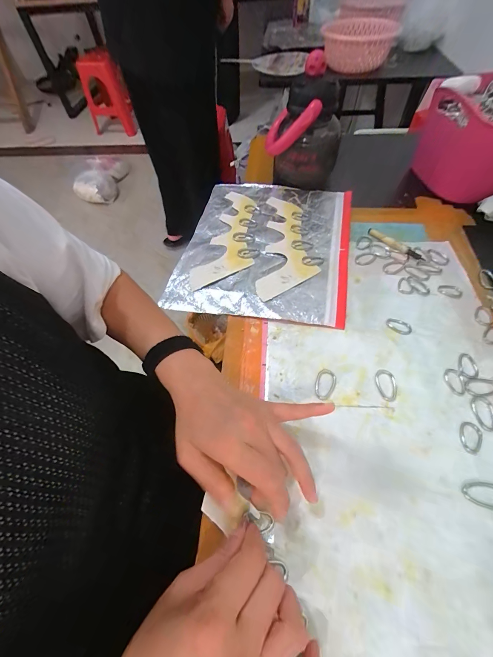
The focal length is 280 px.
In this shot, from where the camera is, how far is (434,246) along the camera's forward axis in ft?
1.351

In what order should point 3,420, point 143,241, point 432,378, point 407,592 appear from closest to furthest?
point 3,420 → point 407,592 → point 432,378 → point 143,241

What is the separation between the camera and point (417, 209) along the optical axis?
0.466 meters

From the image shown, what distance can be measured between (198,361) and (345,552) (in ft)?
0.678

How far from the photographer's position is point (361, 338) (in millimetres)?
329

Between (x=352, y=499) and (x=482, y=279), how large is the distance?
0.347 metres

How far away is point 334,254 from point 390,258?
0.081m

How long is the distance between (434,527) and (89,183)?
2.288 m

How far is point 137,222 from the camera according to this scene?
6.504 feet

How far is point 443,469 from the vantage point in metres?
0.250

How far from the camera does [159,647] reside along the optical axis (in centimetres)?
15.7

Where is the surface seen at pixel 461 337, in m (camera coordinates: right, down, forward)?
(0.256, 0.010, 0.328)

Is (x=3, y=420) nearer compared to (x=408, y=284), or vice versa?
(x=3, y=420)

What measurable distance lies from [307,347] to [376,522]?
0.569 ft

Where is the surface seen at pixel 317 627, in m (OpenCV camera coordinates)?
(0.051, 0.217, 0.199)

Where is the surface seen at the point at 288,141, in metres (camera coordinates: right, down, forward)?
(0.071, -0.320, 0.470)

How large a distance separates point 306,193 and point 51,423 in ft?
1.629

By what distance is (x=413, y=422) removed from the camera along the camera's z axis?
274 millimetres

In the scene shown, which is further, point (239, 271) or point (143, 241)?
point (143, 241)

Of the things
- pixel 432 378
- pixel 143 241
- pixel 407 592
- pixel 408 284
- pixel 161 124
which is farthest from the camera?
pixel 143 241

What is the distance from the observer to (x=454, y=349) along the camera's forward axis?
317mm

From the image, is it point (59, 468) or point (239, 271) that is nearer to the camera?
point (59, 468)

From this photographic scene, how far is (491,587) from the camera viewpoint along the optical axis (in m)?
0.205
